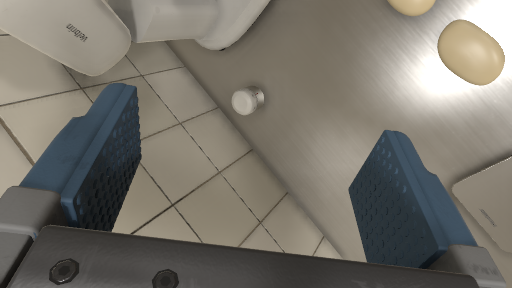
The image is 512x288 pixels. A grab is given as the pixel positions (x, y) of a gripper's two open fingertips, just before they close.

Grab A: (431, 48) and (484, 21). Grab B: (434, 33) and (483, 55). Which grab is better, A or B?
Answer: A

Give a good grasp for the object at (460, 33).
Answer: [[446, 73], [495, 30]]

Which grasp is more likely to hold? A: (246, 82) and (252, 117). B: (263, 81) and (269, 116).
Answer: A

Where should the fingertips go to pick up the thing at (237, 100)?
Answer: [[241, 84], [255, 115]]

